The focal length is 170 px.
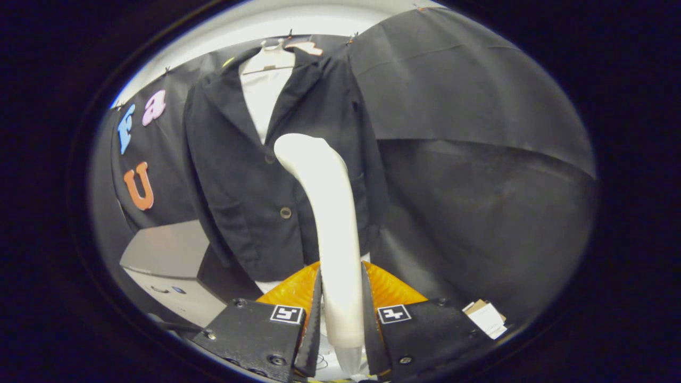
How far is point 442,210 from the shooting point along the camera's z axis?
1.576 feet

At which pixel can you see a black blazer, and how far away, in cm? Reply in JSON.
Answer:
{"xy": [249, 175], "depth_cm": 28.5}

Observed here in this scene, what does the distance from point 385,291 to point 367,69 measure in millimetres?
849

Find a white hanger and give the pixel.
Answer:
(274,53)

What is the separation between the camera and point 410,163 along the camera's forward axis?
551mm

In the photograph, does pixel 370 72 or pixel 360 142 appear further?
pixel 370 72

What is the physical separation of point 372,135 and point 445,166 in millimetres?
240

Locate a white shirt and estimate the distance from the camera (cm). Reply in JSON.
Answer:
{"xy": [263, 96], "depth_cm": 25.3}

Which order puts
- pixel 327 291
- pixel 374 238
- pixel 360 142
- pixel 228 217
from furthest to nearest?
1. pixel 374 238
2. pixel 360 142
3. pixel 228 217
4. pixel 327 291

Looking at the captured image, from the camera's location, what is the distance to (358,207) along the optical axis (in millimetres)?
396

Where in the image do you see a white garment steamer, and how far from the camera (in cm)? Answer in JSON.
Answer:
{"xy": [327, 213], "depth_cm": 11.6}

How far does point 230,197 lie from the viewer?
0.283 meters

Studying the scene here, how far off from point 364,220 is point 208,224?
1.262 feet

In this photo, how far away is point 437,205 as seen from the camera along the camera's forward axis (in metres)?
0.498

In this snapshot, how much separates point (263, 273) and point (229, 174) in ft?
0.923

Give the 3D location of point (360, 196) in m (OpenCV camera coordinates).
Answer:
(0.036, 0.007, 0.392)

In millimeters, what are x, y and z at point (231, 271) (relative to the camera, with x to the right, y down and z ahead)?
(-320, 250, 349)

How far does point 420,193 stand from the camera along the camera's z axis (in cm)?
55.0

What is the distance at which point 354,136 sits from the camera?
35.3 cm

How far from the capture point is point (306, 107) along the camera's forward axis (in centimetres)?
28.6
